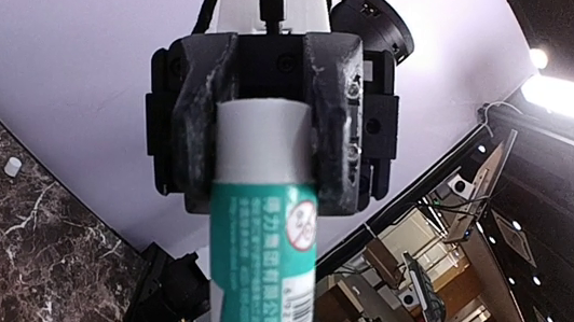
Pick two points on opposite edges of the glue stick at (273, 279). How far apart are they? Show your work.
Physical span ≈ 2.1 cm
Endpoints: (213, 279), (314, 279)
Span in pixels = 314 − 213 = 101 px
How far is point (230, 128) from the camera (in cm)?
7.1
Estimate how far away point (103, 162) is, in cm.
68.9
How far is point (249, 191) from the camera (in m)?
0.069
